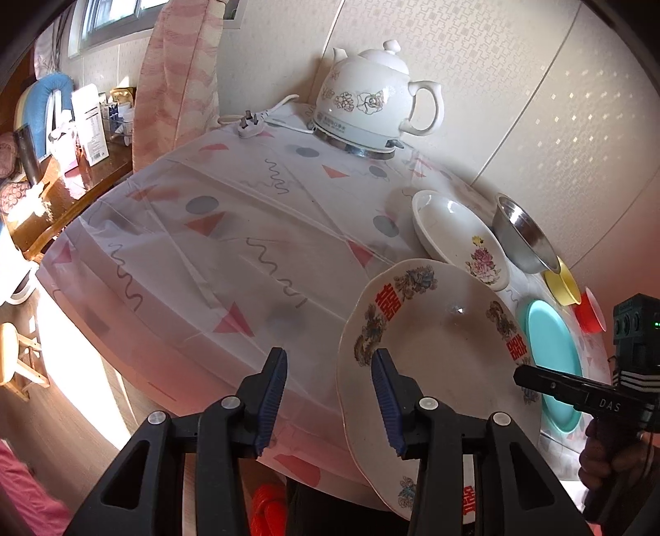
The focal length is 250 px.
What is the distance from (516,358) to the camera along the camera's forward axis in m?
0.18

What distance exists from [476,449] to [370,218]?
23.4 centimetres

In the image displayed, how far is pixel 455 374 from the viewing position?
0.601 feet

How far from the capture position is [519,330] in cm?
19.0

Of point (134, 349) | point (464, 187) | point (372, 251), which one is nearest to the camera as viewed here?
point (134, 349)

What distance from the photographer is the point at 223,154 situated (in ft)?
0.83

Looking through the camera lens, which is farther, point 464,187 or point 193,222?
point 464,187

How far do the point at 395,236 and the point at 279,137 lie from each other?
0.708 feet

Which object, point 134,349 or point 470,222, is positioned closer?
point 134,349

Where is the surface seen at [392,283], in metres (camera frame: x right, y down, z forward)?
(0.044, -0.003, 0.171)

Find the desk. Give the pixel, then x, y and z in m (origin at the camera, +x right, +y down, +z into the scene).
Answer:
(247, 231), at (-0.066, -0.046, 0.197)

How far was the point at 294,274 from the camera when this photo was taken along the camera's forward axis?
188 millimetres

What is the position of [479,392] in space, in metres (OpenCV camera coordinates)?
(0.132, 0.091, 0.179)

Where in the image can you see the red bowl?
(591, 316)

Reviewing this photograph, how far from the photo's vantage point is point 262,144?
283 millimetres

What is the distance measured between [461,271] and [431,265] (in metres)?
0.04

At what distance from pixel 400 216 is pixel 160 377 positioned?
0.919 feet

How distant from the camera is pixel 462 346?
0.641 feet

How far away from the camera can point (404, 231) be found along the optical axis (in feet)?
0.87
